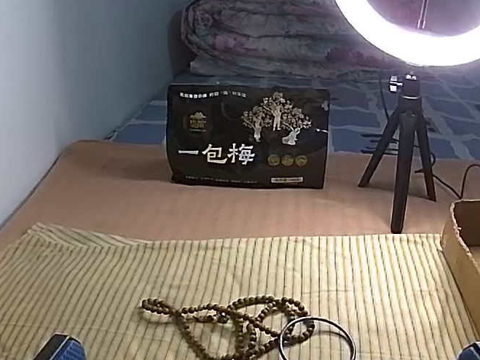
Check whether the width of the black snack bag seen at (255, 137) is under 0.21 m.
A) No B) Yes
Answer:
B)
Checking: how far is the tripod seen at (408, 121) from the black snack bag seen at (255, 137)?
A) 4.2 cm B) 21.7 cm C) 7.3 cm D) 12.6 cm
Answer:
B)
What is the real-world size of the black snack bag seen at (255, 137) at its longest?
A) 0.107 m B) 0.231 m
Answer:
B)
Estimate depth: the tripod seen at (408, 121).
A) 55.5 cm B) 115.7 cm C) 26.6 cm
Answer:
A)
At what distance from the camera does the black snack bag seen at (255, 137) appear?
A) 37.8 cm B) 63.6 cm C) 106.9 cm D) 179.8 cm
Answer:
B)
